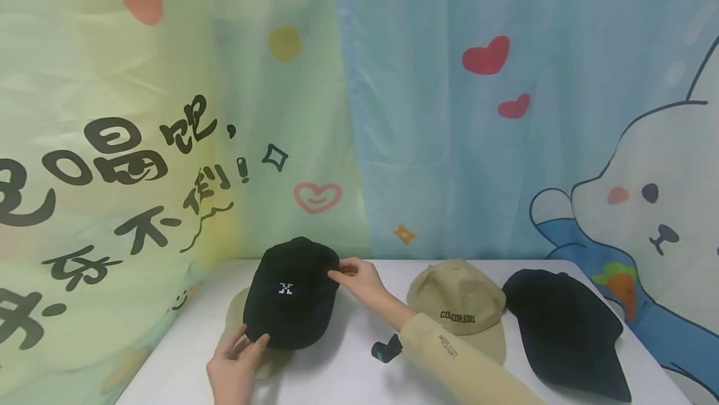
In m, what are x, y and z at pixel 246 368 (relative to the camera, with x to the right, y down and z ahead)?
(-0.161, 0.287, 0.433)

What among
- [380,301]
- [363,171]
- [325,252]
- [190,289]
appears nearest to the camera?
[380,301]

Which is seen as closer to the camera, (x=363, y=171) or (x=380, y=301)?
(x=380, y=301)

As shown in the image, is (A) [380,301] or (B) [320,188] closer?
(A) [380,301]

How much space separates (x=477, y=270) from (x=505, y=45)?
47.8 centimetres

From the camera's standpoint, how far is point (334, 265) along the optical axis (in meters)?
0.567

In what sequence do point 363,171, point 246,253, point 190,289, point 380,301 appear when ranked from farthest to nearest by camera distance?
point 246,253
point 190,289
point 363,171
point 380,301

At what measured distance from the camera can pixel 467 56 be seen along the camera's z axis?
488mm

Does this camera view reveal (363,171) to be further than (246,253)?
No

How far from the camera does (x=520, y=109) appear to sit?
0.523 metres

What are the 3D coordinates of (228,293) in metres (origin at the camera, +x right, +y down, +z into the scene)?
(-0.319, 0.267, 0.733)

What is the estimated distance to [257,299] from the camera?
549 mm

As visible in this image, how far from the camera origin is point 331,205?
0.733 meters

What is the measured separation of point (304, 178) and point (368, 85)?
0.289 meters

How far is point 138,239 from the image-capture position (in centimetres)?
53.1

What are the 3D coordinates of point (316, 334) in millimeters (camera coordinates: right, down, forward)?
(-62, 275, 522)

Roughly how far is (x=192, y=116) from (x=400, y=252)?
0.605 m

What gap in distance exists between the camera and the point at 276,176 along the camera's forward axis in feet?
2.310

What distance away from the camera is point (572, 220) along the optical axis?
62.8 cm

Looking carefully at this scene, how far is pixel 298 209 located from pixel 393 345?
0.440 metres

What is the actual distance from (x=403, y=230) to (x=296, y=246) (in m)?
0.285

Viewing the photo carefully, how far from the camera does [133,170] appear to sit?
0.478 m

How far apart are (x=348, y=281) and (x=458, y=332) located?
259 millimetres
